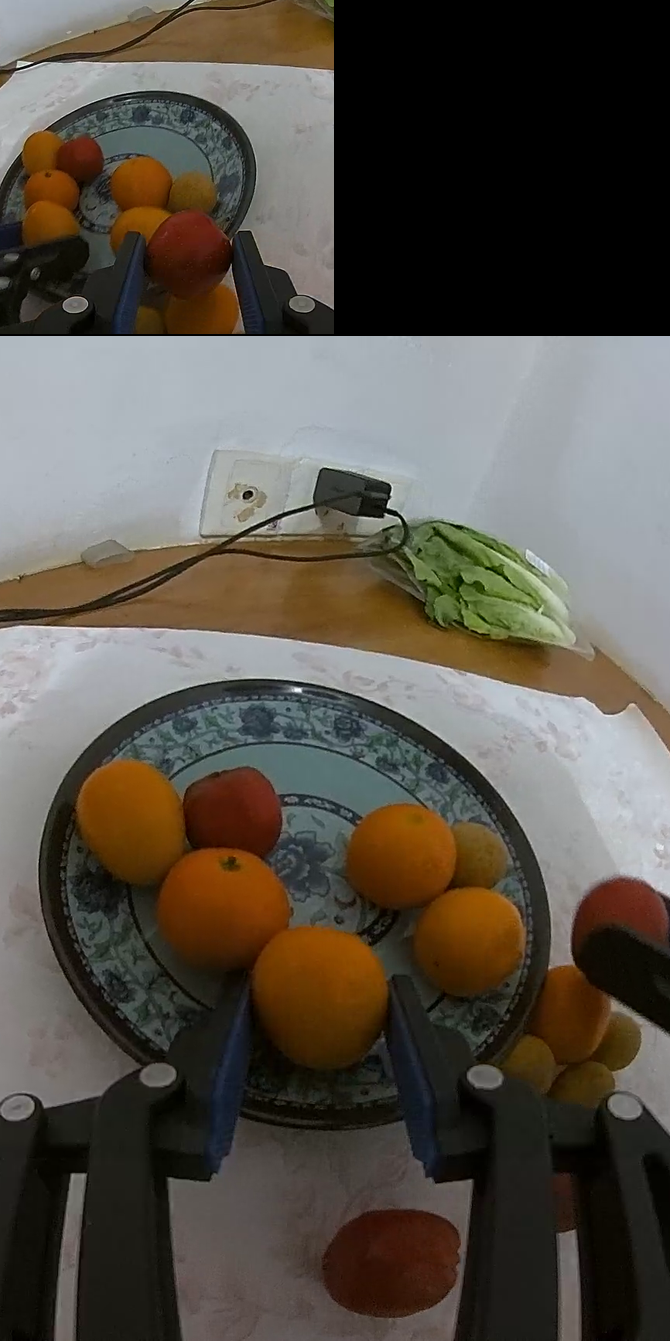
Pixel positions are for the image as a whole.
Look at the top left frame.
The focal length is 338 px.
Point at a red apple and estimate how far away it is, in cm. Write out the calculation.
Location: (188, 251)
Endpoints: (159, 226), (216, 283)
Apparent size = √((216 - 159)² + (283 - 226)²) = 81 px
Real size ≈ 2.9 cm
Distance = focal length × real size / apparent size = 338 × 2.9 / 81 = 12.1 cm
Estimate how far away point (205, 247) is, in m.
0.112
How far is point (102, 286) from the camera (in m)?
0.088
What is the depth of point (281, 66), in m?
0.311
